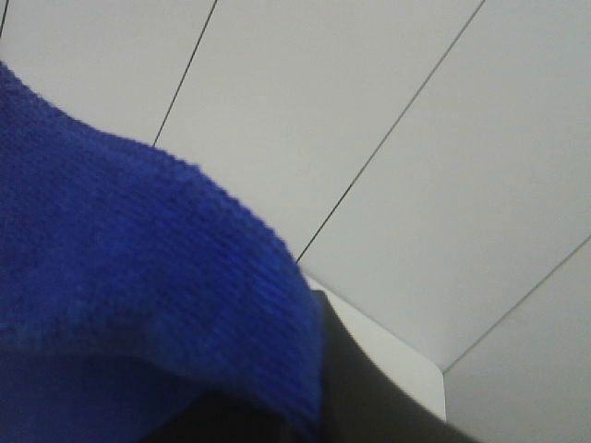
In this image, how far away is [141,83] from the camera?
2.969 feet

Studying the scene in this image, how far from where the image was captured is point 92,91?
3.113ft

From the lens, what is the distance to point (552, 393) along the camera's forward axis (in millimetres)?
817

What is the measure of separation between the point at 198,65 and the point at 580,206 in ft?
2.157

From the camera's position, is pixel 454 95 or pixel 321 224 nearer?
pixel 454 95

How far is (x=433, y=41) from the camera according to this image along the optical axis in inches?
26.60

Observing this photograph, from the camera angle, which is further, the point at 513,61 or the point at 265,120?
the point at 265,120

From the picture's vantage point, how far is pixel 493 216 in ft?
2.415

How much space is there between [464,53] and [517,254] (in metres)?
0.326

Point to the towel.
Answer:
(139, 268)

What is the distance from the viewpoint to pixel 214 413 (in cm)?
6.7

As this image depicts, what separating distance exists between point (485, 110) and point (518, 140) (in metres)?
0.066

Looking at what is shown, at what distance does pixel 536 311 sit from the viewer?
2.530ft

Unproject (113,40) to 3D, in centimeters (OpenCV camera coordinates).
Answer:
(-34.7, -31.5, 88.6)

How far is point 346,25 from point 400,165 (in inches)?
9.23

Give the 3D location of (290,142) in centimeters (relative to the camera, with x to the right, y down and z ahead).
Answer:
(-0.9, -11.2, 81.5)

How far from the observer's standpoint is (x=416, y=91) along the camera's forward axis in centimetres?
70.8

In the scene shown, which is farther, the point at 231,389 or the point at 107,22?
the point at 107,22
